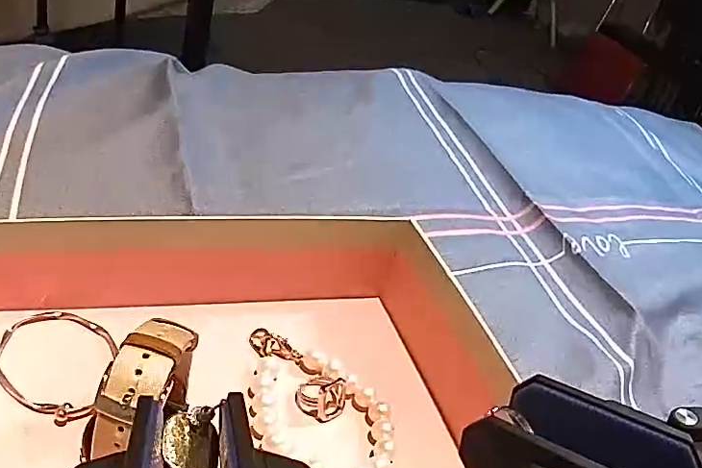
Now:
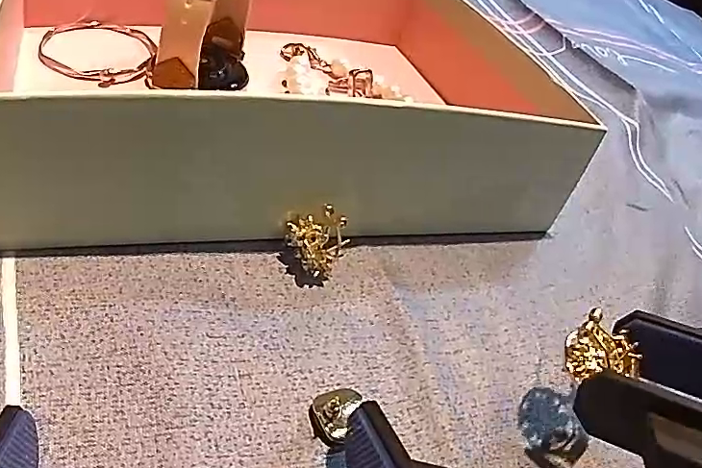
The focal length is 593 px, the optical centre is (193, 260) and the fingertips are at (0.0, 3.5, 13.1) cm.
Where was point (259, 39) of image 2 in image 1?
[226, 318]
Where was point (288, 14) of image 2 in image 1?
[260, 284]
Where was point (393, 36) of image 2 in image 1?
[374, 288]
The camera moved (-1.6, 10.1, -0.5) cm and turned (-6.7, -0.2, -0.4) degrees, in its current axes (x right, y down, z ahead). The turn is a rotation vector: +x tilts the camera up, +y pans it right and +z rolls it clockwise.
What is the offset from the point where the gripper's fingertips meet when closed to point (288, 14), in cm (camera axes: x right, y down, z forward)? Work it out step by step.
Same point in image 1: (260, 284)
Lens distortion: too large to triangulate
Depth ≈ 27.1 cm
Right of the camera ≈ 4.7 cm
Down from the camera ≈ -12.1 cm
From the fingertips = (right, down, depth) − fingertips = (4.7, -12.1, 27.1) − (0.0, 3.5, 13.1) = (4.7, -15.6, 14.0) cm
If I closed now, would that point be between the fingertips? no
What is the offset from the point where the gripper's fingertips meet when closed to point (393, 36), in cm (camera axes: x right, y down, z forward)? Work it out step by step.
Same point in image 1: (374, 288)
Lens distortion: too large to triangulate
Depth ≈ 28.6 cm
Right of the camera ≈ 10.6 cm
Down from the camera ≈ -11.9 cm
From the fingertips = (right, down, depth) − fingertips = (10.6, -11.9, 28.6) − (0.0, 3.5, 13.1) = (10.6, -15.4, 15.5) cm
If I closed now, would that point be between the fingertips? no
